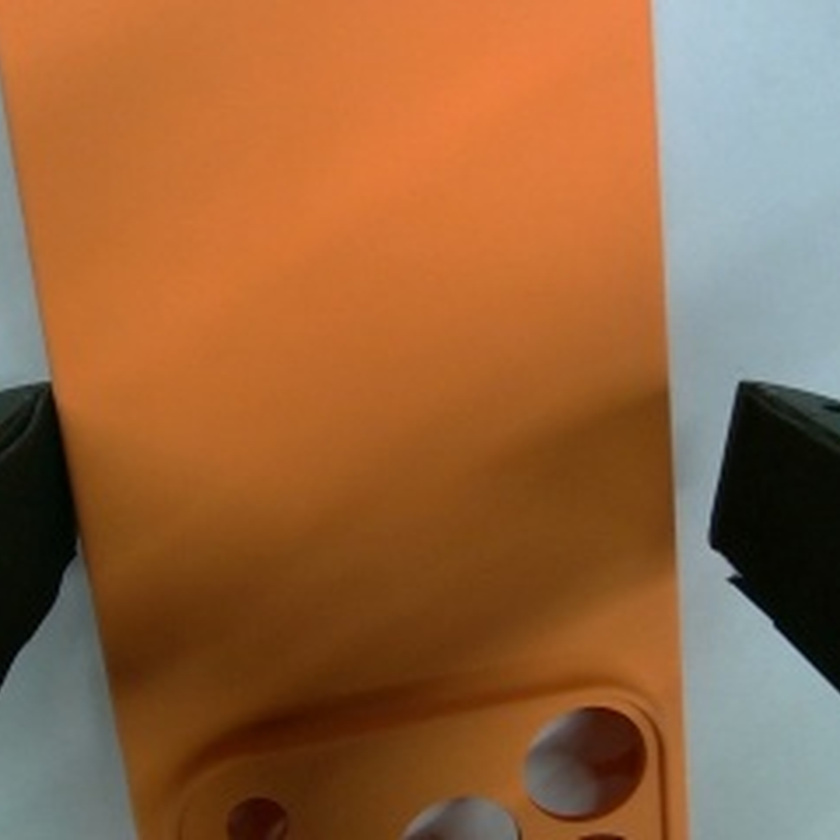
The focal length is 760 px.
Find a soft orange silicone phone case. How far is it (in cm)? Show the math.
Location: (337, 183)
Edges: (64, 430), (665, 405)
Size in pixels = √((665 − 64)² + (430 − 405)²) = 602 px
Physical size ≈ 6.9 cm
Depth = focal length × physical size ÷ size in pixels = 760 × 6.9 ÷ 602 = 8.7 cm
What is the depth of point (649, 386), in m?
0.089
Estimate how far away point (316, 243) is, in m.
0.082
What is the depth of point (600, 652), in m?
0.093
